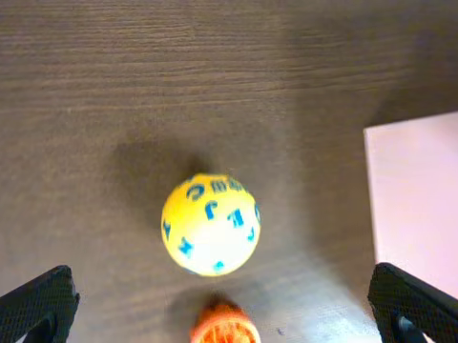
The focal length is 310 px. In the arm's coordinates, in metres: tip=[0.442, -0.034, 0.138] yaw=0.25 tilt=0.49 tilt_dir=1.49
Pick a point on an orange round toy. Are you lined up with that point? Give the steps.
Orange round toy: pixel (226, 327)
Going straight down, the gripper lands at: (199, 229)
Offset right in the picture ≈ 0.024 m
Offset up in the picture ≈ -0.080 m
Picture right, in the arm's axes = (cos(yaw), sin(yaw)) = (cos(0.25), sin(0.25)) = (0.969, 0.247)
Picture up, in the arm's axes = (-sin(yaw), cos(yaw)) = (-0.247, 0.969)
Move = offset right × picture right + offset up × picture up = 0.024 × (0.969, 0.247) + (-0.080) × (-0.247, 0.969) = (0.043, -0.072) m
New position = tip + move = (0.442, -0.034) + (0.043, -0.072) = (0.485, -0.106) m
Length of the move = √(0.043² + (-0.072)²) = 0.084 m
Lined up (within 0.02 m)? 0.084 ≥ 0.02, so no
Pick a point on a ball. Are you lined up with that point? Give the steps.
Ball: pixel (211, 219)
Going straight down, the gripper lands at: (199, 229)
Offset right in the picture ≈ 0.007 m
Offset up in the picture ≈ 0.007 m
Picture right, in the arm's axes = (cos(yaw), sin(yaw)) = (cos(0.25), sin(0.25)) = (0.969, 0.247)
Picture up, in the arm's axes = (-sin(yaw), cos(yaw)) = (-0.247, 0.969)
Move = offset right × picture right + offset up × picture up = 0.007 × (0.969, 0.247) + 0.007 × (-0.247, 0.969) = (0.005, 0.009) m
New position = tip + move = (0.442, -0.034) + (0.005, 0.009) = (0.447, -0.025) m
Length of the move = √(0.005² + 0.009²) = 0.010 m
Lined up (within 0.02 m)? 0.010 < 0.02, so yes
